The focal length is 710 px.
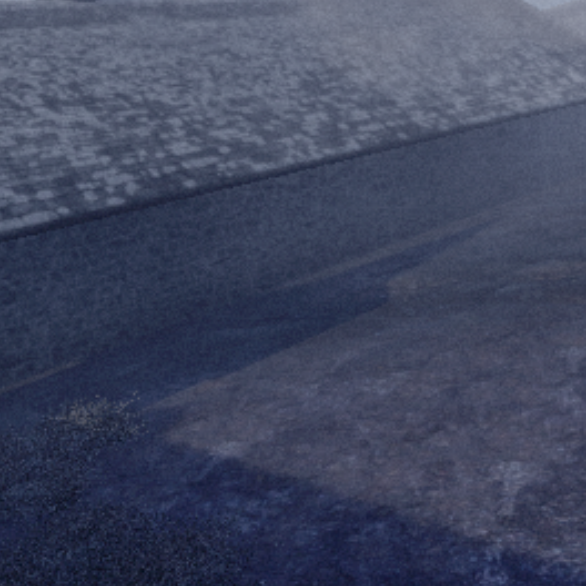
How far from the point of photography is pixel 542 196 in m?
24.8

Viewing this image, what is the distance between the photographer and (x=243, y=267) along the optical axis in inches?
684

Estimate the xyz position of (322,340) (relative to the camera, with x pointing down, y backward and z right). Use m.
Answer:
(0.80, -12.40, 0.48)

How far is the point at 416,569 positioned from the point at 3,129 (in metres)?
13.5

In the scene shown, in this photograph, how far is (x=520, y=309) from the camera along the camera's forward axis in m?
12.0

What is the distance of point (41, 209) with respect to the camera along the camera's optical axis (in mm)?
13976

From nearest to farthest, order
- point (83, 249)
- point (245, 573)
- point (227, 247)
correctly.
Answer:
point (245, 573)
point (83, 249)
point (227, 247)

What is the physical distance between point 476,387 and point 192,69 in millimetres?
14767

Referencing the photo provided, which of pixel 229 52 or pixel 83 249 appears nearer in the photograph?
pixel 83 249

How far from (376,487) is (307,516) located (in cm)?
76

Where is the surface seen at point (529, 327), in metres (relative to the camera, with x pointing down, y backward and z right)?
(0.49, -10.99, 3.52)

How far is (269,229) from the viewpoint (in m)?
17.9

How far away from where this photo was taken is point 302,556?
6.09 metres

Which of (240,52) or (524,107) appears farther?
(524,107)

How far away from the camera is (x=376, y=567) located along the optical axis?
5.77m

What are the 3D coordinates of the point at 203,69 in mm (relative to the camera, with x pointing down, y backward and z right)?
(-6670, -20686, -2716)

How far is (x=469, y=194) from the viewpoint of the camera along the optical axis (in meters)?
23.7

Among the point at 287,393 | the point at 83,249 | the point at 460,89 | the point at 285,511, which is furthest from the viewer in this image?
the point at 460,89

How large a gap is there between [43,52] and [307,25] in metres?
10.6

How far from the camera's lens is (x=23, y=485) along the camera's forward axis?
25.9ft

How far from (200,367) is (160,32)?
45.1 feet

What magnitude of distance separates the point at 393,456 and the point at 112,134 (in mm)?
11826

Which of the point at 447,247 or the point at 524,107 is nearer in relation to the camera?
the point at 447,247
